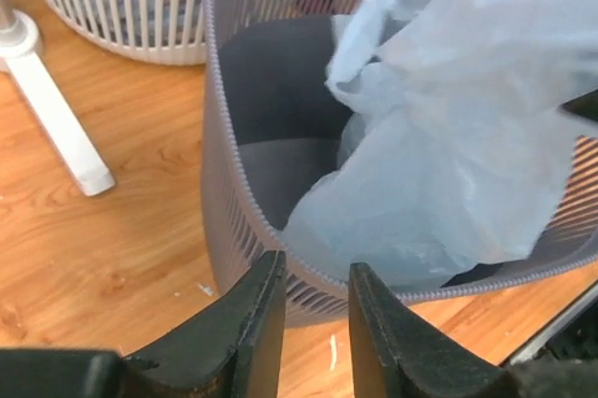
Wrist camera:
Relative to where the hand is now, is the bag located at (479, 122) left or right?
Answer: right
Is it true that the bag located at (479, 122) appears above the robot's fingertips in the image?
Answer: yes
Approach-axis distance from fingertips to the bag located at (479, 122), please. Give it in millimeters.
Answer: around 12mm
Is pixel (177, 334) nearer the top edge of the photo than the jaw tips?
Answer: no
